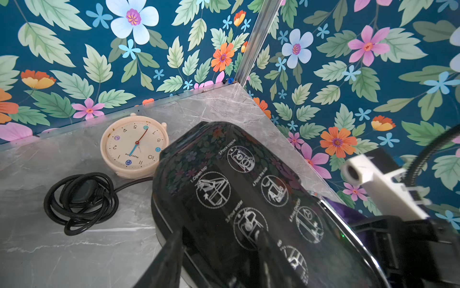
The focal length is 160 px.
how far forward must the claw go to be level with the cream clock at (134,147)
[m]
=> 0.222 m
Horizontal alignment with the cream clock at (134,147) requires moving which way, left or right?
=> left
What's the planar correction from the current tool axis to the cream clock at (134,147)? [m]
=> left by 0.175 m / down by 0.060 m
